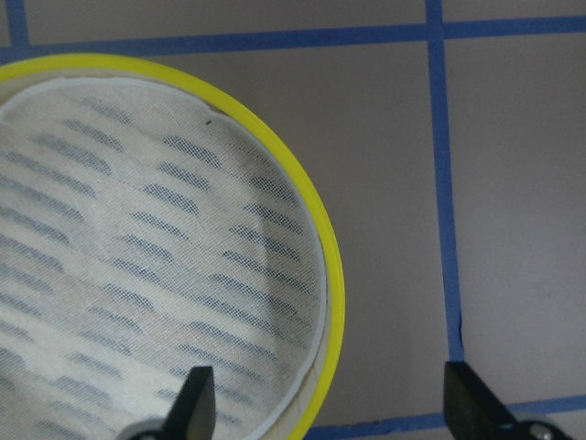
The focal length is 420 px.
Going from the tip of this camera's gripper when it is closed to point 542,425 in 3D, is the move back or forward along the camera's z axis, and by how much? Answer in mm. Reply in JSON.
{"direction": "back", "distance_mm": 56}

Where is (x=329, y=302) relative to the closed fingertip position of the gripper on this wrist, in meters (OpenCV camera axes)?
(0.005, -0.015, 0.064)

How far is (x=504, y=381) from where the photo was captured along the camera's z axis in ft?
0.858

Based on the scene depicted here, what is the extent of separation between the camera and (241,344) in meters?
0.235

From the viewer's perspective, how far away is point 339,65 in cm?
23.8

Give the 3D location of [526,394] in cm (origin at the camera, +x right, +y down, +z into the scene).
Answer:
(14.3, 11.1, 26.3)

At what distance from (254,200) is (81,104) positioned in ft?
0.330

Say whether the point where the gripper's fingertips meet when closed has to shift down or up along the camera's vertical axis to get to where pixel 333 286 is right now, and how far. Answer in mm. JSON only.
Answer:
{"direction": "up", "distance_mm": 25}

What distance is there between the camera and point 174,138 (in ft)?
0.733

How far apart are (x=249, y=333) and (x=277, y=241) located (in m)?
0.054

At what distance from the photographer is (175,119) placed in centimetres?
22.0

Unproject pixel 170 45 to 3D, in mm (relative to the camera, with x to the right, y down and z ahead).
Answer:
(-70, -94, 231)

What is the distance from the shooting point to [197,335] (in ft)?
0.766

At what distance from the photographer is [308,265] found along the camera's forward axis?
0.234 meters

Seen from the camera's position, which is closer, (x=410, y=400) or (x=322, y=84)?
(x=322, y=84)

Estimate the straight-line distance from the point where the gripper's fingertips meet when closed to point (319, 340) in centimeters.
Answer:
7.5

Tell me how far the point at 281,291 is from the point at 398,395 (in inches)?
3.94

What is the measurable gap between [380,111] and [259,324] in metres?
0.138

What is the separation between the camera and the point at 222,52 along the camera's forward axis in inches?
9.18

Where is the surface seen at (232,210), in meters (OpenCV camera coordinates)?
(-0.036, -0.004, 0.231)

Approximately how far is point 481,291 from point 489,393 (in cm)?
14.2

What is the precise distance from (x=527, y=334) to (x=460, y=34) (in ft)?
0.602

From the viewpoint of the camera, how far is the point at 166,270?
9.05 inches
